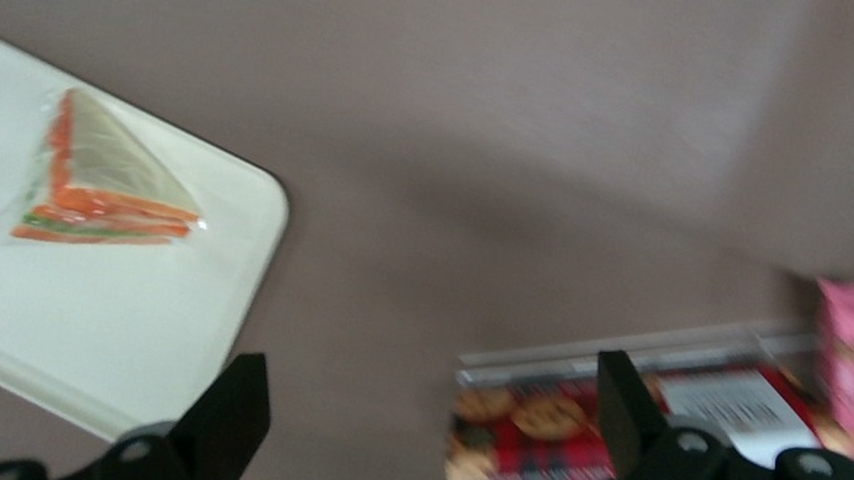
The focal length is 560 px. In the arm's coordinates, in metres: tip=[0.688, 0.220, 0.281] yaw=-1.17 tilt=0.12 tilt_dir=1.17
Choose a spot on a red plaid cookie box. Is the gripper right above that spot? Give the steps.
Red plaid cookie box: at (586, 439)
Spot straight below the gripper: (493, 214)
Offset right in the picture ≈ 0.060 m
Offset up in the picture ≈ -0.128 m
Picture right, in the arm's axes = (cos(yaw), sin(yaw)) = (cos(-1.17), sin(-1.17)) = (0.390, -0.921)
Picture up, in the arm's axes = (-sin(yaw), cos(yaw)) = (0.921, 0.390)
Move = offset right · picture right + offset up · picture up = 0.060 · (0.390, -0.921) + (-0.128) · (0.921, 0.390) = (-0.094, -0.105) m
New position = tip + move = (0.688, 0.220) + (-0.094, -0.105) = (0.594, 0.115) m
Distance to move = √((-0.094)² + (-0.105)²) = 0.141 m
Lined up (within 0.02 m)? 0.141 ≥ 0.02, so no
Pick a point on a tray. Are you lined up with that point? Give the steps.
Tray: at (133, 323)
Spot straight below the gripper: (493, 214)
Offset right in the picture ≈ -0.306 m
Offset up in the picture ≈ -0.089 m
Picture right, in the arm's axes = (cos(yaw), sin(yaw)) = (cos(-1.17), sin(-1.17)) = (0.390, -0.921)
Picture up, in the arm's axes = (-sin(yaw), cos(yaw)) = (0.921, 0.390)
Move = offset right · picture right + offset up · picture up = -0.306 · (0.390, -0.921) + (-0.089) · (0.921, 0.390) = (-0.201, 0.247) m
New position = tip + move = (0.688, 0.220) + (-0.201, 0.247) = (0.487, 0.467) m
Distance to move = √((-0.201)² + 0.247²) = 0.318 m
Lined up (within 0.02 m)? 0.318 ≥ 0.02, so no
